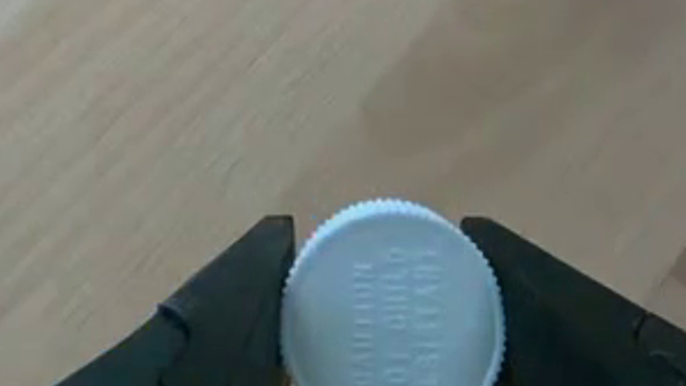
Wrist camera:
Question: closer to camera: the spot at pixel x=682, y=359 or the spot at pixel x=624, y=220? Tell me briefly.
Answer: That's the spot at pixel x=682, y=359.

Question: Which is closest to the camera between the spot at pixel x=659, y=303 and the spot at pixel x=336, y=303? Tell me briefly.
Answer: The spot at pixel x=336, y=303 is the nearer one.

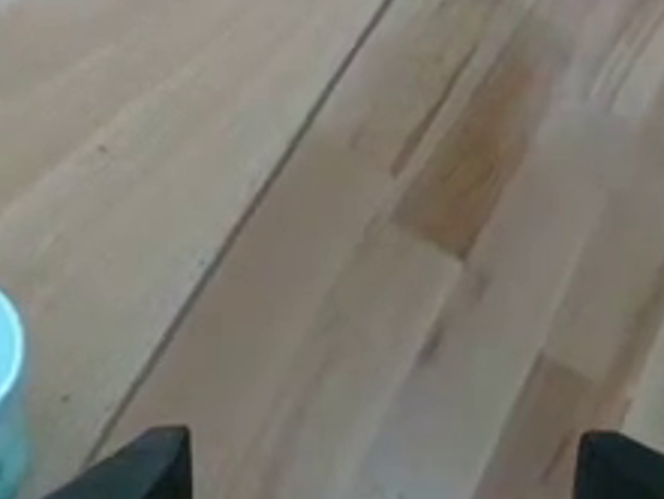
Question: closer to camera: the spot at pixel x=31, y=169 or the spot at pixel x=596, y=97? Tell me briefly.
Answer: That's the spot at pixel x=31, y=169.

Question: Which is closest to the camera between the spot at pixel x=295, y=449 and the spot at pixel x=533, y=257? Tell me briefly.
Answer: The spot at pixel x=295, y=449 is the nearer one.

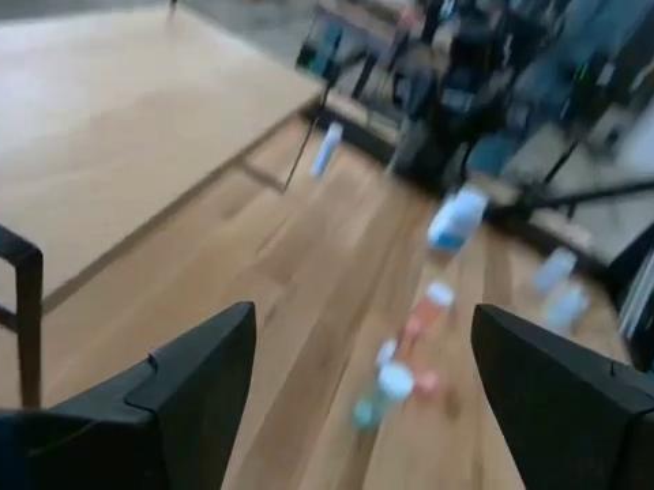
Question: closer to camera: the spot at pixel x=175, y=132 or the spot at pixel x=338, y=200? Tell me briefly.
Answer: That's the spot at pixel x=175, y=132.

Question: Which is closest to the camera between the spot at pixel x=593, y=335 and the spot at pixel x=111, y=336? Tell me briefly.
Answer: The spot at pixel x=111, y=336 is the nearer one.

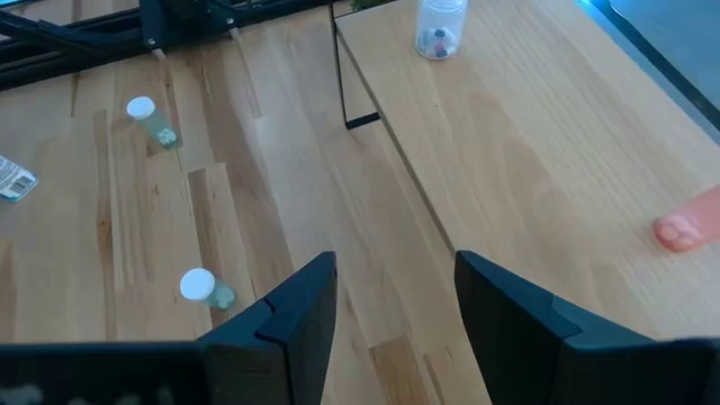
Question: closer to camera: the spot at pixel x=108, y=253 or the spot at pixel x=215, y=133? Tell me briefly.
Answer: That's the spot at pixel x=108, y=253.

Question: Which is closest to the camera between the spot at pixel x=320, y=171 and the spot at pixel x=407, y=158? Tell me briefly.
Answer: The spot at pixel x=407, y=158 is the nearer one.

